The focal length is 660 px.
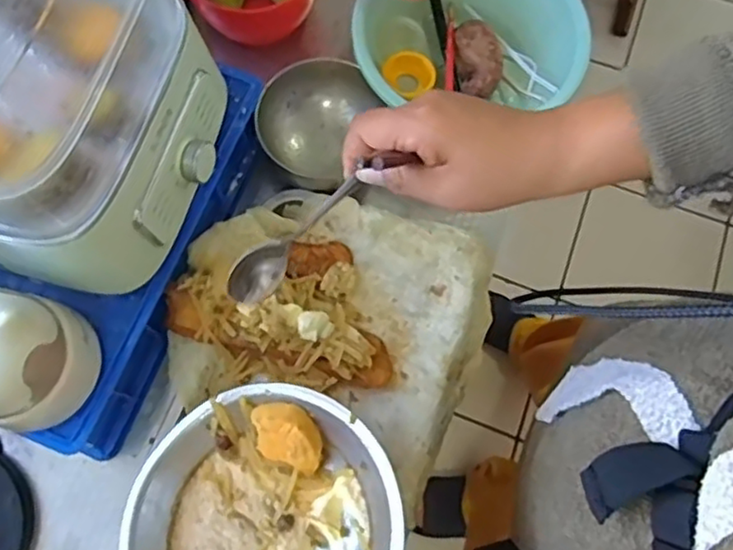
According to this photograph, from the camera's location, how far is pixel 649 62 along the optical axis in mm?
1726

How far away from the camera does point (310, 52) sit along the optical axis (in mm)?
733

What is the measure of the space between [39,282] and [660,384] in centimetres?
47.1

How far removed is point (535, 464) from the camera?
525 mm

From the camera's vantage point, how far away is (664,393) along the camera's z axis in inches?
15.91

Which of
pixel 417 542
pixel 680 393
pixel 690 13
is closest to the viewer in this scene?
pixel 680 393

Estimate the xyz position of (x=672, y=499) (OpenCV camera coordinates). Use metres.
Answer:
(0.165, 0.120, 0.374)

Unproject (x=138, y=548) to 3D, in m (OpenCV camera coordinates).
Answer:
(-0.155, 0.185, 0.459)

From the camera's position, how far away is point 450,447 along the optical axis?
1.370 meters

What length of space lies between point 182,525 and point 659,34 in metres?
1.718

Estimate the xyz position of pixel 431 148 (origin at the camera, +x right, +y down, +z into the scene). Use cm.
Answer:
(3.7, -7.2, 37.0)

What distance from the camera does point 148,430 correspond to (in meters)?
0.602

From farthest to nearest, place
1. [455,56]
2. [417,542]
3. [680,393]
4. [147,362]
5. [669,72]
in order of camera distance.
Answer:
[417,542]
[455,56]
[147,362]
[680,393]
[669,72]

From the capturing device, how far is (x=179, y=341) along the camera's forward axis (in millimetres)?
581

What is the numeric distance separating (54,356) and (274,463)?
17.5 centimetres

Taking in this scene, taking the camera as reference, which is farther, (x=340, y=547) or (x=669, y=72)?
(x=340, y=547)

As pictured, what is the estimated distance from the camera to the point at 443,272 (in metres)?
0.608

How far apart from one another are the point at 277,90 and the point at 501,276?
0.953 meters

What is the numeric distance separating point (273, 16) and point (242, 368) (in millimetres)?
355

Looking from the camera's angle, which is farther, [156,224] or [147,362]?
[147,362]

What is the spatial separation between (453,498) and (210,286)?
3.017ft

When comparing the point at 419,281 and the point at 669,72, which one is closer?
the point at 669,72

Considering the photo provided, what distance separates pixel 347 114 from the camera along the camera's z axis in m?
0.658
